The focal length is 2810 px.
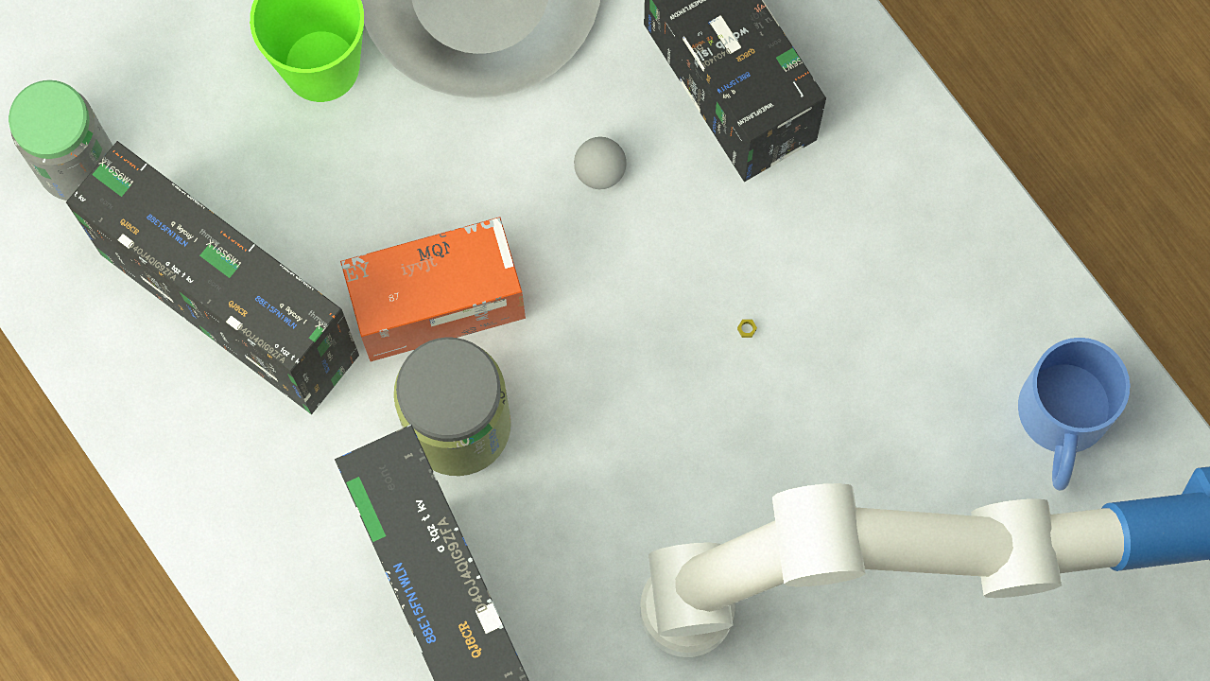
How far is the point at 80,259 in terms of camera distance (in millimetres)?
2134

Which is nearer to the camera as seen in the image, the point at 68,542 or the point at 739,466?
the point at 739,466

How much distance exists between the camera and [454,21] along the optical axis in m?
2.175

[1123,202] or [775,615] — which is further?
[1123,202]

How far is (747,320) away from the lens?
6.937 ft

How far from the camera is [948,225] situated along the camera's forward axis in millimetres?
2138

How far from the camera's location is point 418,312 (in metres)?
2.041

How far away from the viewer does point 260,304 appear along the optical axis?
197.9 cm

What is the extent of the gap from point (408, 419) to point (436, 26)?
360mm

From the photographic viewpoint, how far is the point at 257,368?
2.081 metres

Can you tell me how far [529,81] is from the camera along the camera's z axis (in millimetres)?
2147

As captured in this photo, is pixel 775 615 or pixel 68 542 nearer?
pixel 775 615

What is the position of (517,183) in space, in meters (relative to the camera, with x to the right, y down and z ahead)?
(-0.067, -0.119, 2.147)

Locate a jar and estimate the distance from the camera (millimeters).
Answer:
(57, 135), 2033 millimeters

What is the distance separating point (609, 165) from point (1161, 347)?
1.053 m

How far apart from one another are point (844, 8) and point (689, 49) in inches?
6.70

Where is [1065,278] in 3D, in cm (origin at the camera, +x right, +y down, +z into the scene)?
(34.9, -4.7, 212.8)

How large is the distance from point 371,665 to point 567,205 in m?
0.378

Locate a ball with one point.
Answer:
(599, 163)
